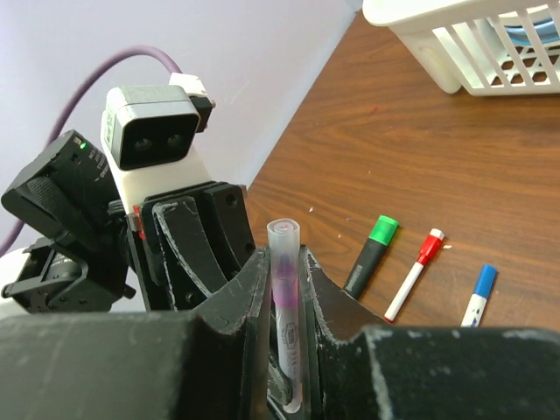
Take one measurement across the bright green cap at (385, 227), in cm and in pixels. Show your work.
True size ≈ 3.1 cm
Endpoints: (378, 241), (390, 218)
Apparent size = √((390 − 378)² + (241 − 218)²) = 26 px
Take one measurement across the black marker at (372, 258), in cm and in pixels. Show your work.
True size ≈ 2.5 cm
Endpoints: (360, 252), (380, 262)
Apparent size = √((380 − 360)² + (262 − 252)²) = 22 px
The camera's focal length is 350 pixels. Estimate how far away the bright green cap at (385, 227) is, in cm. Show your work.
Depth = focal length × true size / apparent size = 350 × 3.1 / 26 = 41.7 cm
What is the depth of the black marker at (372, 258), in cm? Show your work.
Depth = focal length × true size / apparent size = 350 × 2.5 / 22 = 39.8 cm
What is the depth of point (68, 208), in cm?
22.9
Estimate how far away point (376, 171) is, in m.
0.486
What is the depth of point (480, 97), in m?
0.419
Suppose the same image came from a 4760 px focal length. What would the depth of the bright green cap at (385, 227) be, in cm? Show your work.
Depth = focal length × true size / apparent size = 4760 × 3.1 / 26 = 567.5 cm
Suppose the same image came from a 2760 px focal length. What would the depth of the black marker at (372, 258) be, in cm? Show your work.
Depth = focal length × true size / apparent size = 2760 × 2.5 / 22 = 313.6 cm
